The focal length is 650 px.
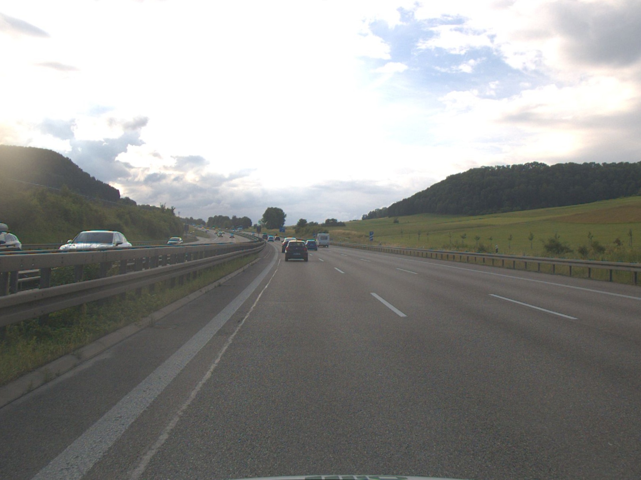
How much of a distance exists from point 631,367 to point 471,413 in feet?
10.7

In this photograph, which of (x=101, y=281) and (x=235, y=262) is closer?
(x=101, y=281)

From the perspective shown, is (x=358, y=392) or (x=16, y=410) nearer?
(x=16, y=410)

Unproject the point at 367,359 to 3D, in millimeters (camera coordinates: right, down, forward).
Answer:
(601, 1461, 8284)

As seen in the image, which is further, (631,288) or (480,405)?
(631,288)

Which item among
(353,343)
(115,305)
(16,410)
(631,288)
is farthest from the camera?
(631,288)

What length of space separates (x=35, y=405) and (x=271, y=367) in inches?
108

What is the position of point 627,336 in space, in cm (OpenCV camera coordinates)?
(512, 153, 1077)

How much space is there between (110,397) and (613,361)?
6.20 metres

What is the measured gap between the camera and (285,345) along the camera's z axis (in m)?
9.41

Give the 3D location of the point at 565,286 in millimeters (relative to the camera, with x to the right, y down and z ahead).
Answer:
(8319, 1520, 21998)

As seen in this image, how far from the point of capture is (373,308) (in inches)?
578

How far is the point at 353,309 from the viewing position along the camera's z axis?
14.3 meters

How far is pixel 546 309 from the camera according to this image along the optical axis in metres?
14.8

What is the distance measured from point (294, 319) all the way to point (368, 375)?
5.25 m

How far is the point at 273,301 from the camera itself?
638 inches

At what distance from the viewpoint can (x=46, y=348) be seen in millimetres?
8061

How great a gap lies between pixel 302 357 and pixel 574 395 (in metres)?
3.39

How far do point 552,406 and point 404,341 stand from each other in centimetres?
394

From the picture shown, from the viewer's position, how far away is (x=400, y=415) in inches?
222

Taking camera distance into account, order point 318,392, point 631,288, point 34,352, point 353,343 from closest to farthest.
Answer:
1. point 318,392
2. point 34,352
3. point 353,343
4. point 631,288

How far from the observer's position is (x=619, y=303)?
53.9 ft

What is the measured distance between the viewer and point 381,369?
25.4ft
